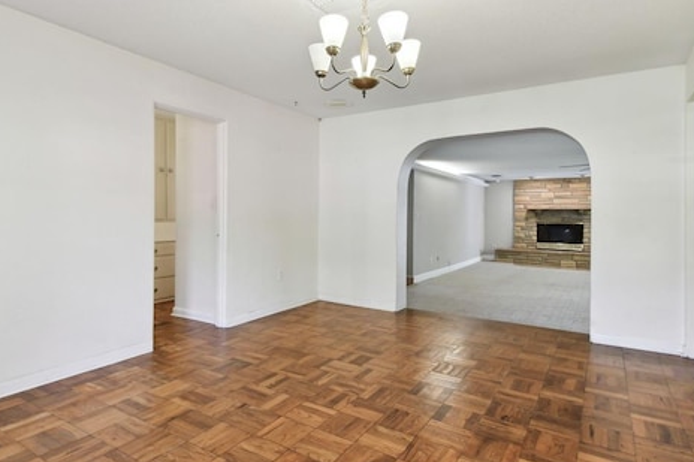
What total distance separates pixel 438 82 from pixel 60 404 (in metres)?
3.73

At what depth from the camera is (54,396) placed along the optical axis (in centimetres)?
249

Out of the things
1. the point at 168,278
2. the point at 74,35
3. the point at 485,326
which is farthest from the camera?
the point at 168,278

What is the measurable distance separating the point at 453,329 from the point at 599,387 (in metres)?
1.46

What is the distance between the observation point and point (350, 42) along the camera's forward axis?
294cm

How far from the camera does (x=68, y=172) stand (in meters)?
2.73

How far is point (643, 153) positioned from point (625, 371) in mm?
1769

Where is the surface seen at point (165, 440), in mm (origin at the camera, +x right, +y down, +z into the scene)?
(-901, 1031, 2064)

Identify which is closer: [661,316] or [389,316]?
[661,316]

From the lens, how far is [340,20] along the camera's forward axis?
1887mm

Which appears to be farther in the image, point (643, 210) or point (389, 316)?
point (389, 316)

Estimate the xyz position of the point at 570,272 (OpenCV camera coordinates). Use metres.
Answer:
(4.52, 0.84, 8.98)

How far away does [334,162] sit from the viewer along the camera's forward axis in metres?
5.28

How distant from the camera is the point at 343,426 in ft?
7.41

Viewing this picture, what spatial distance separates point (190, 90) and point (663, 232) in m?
4.11

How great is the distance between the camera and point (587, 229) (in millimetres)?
10660

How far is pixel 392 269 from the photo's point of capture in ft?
16.1

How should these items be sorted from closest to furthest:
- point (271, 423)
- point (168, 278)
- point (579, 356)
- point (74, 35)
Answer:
point (271, 423)
point (74, 35)
point (579, 356)
point (168, 278)

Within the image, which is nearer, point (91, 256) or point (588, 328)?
point (91, 256)

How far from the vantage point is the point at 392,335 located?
3.96 metres

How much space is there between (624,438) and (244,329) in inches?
117

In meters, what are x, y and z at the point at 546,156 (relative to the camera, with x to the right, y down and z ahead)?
(3.26, -1.24, 7.18)

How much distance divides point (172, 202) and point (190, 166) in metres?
1.25
